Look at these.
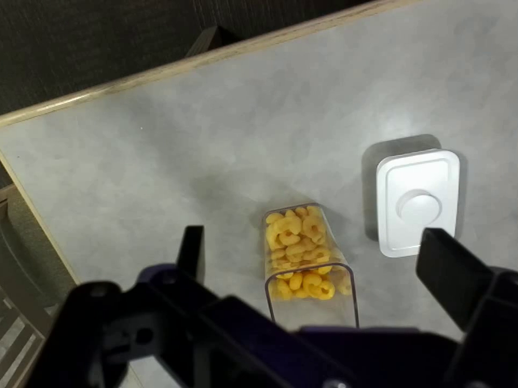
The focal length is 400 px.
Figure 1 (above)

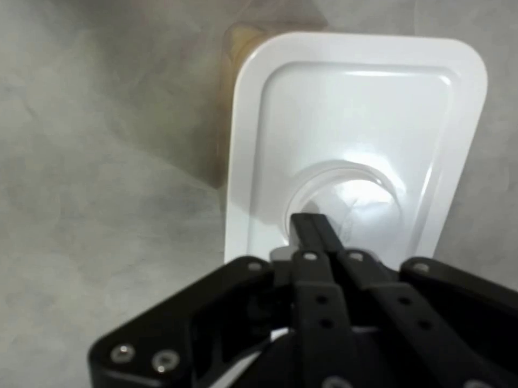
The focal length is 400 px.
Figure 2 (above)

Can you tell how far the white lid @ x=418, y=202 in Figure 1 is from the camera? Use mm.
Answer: Roughly 565 millimetres.
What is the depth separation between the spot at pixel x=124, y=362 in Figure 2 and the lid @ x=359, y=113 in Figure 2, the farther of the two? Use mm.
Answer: Roughly 89 millimetres.
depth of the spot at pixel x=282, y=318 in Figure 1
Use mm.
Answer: Roughly 689 millimetres.
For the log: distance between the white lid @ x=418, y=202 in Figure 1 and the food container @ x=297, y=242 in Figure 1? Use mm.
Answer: Roughly 177 millimetres.
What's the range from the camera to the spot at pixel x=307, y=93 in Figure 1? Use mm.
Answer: Roughly 513 millimetres.
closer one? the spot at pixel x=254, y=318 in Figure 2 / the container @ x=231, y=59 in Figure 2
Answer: The spot at pixel x=254, y=318 in Figure 2.
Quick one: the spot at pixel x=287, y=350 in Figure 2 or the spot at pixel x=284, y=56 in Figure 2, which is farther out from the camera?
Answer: The spot at pixel x=284, y=56 in Figure 2.
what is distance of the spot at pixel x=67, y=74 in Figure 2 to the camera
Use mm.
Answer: Roughly 290 millimetres.
